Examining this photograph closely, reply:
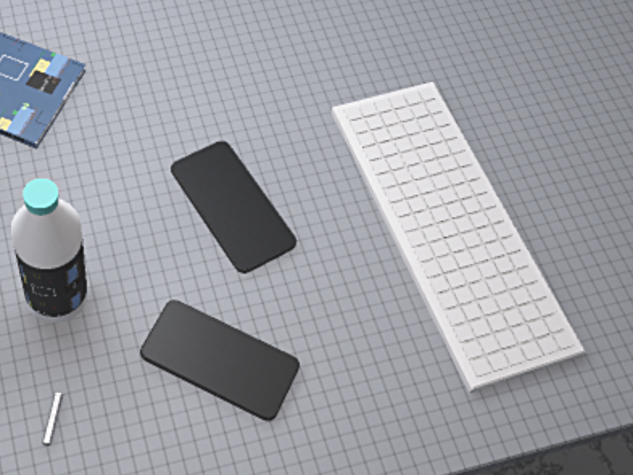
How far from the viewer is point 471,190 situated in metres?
1.173

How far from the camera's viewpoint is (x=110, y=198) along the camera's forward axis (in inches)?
43.98

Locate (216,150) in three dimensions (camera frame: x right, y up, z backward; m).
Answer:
(-0.112, 0.098, -1.157)

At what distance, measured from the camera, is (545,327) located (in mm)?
1100

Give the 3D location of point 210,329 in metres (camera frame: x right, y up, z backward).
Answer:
(-0.108, -0.093, -1.053)

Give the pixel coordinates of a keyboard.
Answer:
(456, 237)

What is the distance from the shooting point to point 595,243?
3.867 feet

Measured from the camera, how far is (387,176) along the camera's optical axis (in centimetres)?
116.2

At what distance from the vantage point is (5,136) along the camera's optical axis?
3.722 ft

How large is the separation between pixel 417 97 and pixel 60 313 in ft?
1.596

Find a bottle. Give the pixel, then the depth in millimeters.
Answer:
(50, 253), 915 millimeters

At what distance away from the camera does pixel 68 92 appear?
1169 mm

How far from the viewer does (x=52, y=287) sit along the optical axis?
0.969 metres
